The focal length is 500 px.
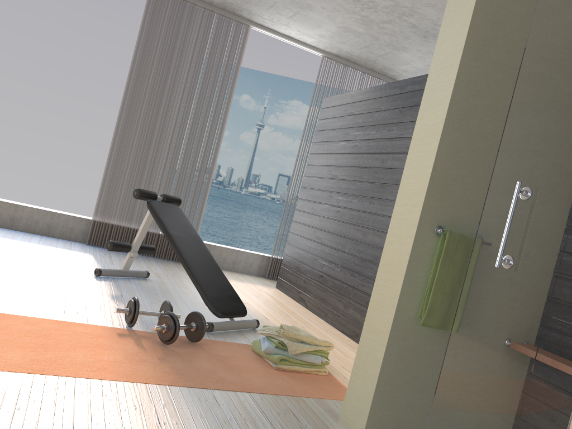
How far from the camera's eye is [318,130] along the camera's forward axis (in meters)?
5.36

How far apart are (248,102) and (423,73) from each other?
30534 millimetres

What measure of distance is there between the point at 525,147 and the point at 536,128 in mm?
70

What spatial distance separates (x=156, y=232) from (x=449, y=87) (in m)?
3.93

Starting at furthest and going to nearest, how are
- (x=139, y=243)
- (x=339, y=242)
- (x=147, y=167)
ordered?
1. (x=147, y=167)
2. (x=339, y=242)
3. (x=139, y=243)

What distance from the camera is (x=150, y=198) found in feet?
12.5

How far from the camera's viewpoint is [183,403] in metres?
2.04

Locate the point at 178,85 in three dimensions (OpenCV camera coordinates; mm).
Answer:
(-1145, -1377, 5274)

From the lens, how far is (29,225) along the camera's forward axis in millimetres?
4930

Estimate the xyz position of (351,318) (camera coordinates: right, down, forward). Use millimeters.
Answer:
(527, 836, 3977)

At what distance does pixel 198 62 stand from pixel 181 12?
0.52 meters

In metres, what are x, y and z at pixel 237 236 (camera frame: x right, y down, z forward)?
(-3.44, 1.57, 35.24)

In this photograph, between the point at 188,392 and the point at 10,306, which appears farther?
the point at 10,306

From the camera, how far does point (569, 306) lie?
1454mm

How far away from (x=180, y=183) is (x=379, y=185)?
7.63 ft

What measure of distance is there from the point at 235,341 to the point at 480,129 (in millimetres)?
1877

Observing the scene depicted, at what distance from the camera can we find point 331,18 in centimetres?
479

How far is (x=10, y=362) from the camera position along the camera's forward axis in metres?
2.00

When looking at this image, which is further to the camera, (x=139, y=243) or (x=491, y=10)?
(x=139, y=243)

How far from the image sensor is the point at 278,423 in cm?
208

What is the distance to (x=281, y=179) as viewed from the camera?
34.9m

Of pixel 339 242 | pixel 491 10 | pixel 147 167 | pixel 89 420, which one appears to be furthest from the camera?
pixel 147 167
